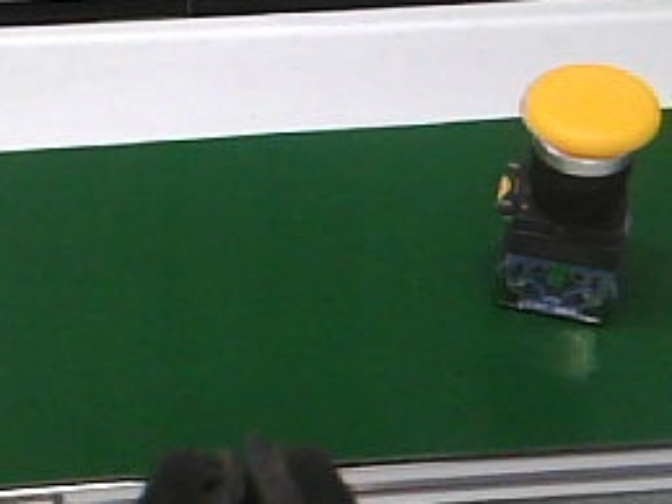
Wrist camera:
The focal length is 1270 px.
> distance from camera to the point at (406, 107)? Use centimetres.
59.3 centimetres
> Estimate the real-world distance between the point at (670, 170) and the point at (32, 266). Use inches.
8.8 inches
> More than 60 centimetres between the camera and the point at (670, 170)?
Nope
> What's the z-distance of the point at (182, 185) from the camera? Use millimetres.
446 millimetres
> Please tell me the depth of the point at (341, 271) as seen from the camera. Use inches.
16.5 inches
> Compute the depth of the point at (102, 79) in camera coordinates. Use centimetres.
60.3 centimetres
